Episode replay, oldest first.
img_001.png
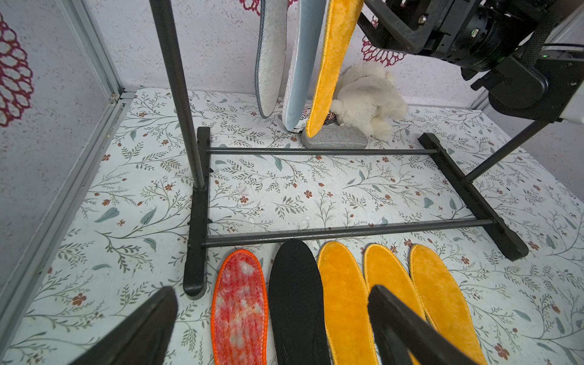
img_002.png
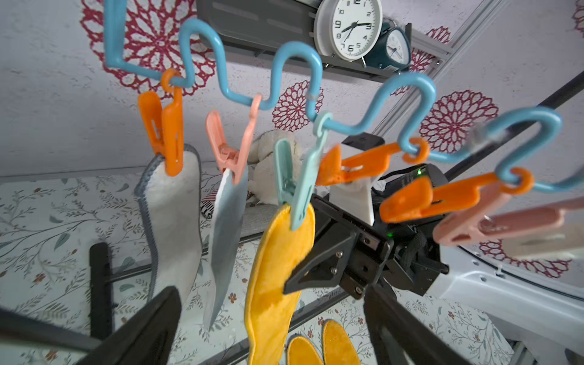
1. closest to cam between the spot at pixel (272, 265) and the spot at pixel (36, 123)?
the spot at pixel (272, 265)
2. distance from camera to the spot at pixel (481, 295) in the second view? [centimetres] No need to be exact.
around 23cm
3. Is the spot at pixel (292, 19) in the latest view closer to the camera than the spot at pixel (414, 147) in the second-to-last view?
yep
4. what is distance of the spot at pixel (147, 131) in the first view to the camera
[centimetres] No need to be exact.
around 44cm
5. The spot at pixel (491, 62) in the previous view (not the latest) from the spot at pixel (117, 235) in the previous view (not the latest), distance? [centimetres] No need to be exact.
around 53cm
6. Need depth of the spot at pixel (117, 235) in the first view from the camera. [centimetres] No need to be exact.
around 31cm
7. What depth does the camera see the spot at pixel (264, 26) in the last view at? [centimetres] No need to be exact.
around 35cm
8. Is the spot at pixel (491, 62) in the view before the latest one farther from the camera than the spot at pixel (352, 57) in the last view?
nope
